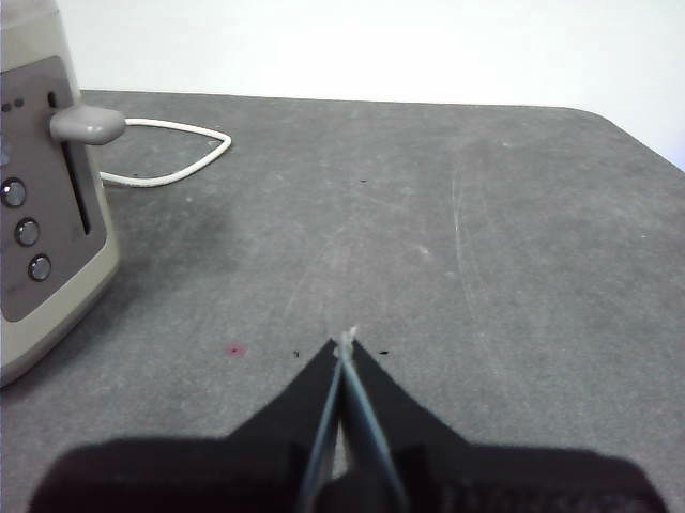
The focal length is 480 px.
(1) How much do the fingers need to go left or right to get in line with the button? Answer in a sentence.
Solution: It comes to 15.2 cm left.
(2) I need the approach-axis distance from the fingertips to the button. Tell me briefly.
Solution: About 10.2 cm.
